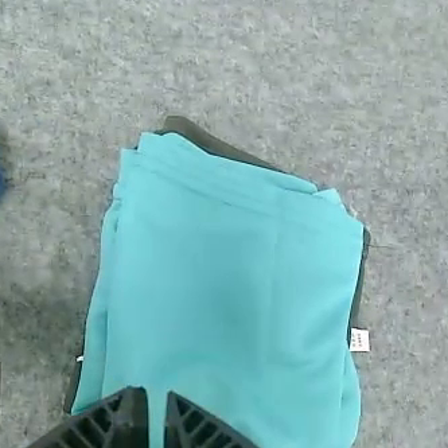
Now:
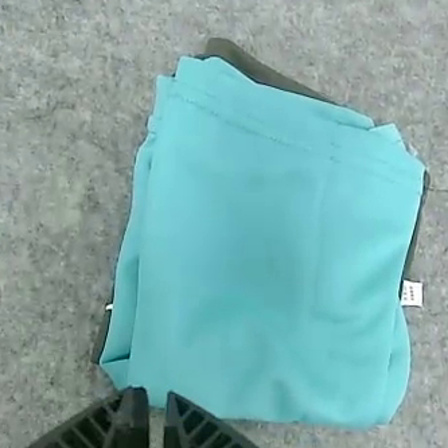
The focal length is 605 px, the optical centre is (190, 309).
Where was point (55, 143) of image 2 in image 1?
[28, 209]
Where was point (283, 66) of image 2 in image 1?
[234, 139]
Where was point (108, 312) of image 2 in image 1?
[79, 364]
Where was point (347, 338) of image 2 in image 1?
[302, 381]
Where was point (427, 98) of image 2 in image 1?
[364, 166]
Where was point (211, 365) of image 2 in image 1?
hidden
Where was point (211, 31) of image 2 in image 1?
[169, 109]
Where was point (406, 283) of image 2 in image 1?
[355, 330]
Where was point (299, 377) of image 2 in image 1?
[260, 419]
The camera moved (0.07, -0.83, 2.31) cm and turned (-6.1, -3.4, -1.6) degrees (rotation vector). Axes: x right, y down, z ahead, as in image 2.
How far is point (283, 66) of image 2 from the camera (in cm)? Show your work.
In image 1: (234, 139)
Lens distortion: small
Corrected for the turn = (234, 139) rotated by (6.1, 3.4, 1.6) degrees = (278, 68)
Disparity in x = 278 - 283 = -5 px, too small to triangulate
Estimated depth: about 35.9 cm
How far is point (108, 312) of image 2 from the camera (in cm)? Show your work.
In image 1: (79, 364)
Lens distortion: small
Corrected for the turn = (79, 364) rotated by (6.1, 3.4, 1.6) degrees = (116, 297)
Disparity in y = 297 - 312 = -15 px
Pixels from centre = 297 - 309 = -12 px
Depth = (focal length * move down - pixels from centre * move ahead) / disparity = (605 * (-0.83) - (-12) * 2.31) / (-15) = (-502.15 - (-27.72)) / (-15) = -474.43 / (-15) = 31.6 cm
